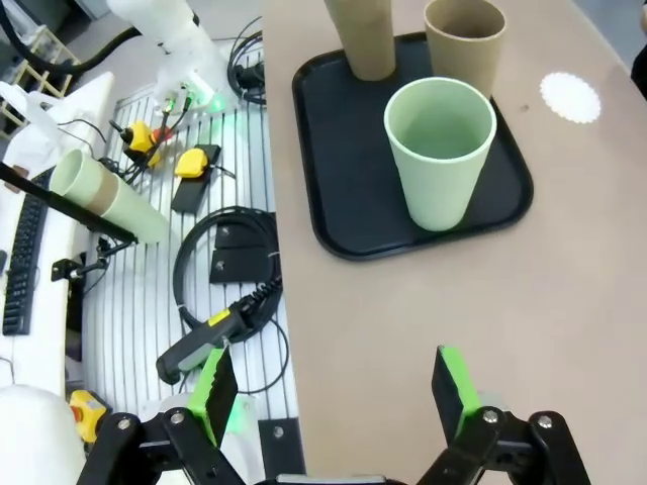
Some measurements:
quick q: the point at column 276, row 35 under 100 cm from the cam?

Yep.

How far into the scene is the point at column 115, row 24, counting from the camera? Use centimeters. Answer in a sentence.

The point at column 115, row 24 appears at a camera distance of 264.0 cm.

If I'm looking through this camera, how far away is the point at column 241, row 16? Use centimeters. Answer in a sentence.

From the lens, the point at column 241, row 16 is about 201.5 cm away.

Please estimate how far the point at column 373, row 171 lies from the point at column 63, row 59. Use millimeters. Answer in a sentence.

The direct distance between the point at column 373, row 171 and the point at column 63, row 59 works out to 3448 mm.

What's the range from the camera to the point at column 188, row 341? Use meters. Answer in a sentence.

From where the picture was taken, the point at column 188, row 341 is about 0.540 m away.

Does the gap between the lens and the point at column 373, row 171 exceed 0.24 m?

Yep.

